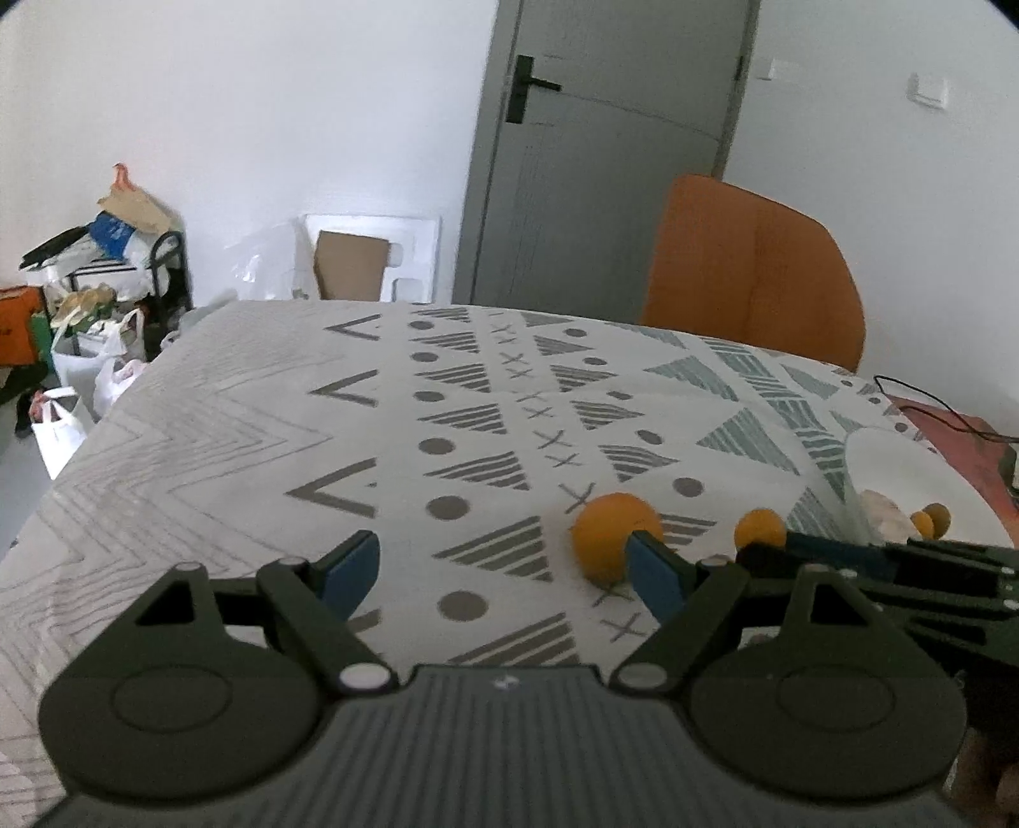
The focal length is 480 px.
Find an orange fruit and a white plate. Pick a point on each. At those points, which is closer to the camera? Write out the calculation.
Orange fruit: at (603, 527), depth ≈ 17.8 cm
White plate: at (890, 463), depth ≈ 26.1 cm
Depths: 17.8 < 26.1
Closer: orange fruit
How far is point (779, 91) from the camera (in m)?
1.018
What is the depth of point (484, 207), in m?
1.396
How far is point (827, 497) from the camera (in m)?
0.251
